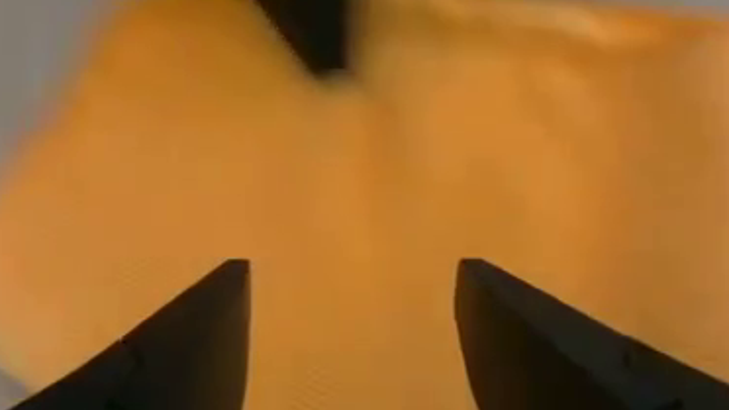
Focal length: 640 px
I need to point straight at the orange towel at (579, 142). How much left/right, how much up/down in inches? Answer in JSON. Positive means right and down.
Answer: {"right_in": 2.4, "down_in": -0.2}
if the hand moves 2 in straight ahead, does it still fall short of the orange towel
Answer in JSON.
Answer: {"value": true}
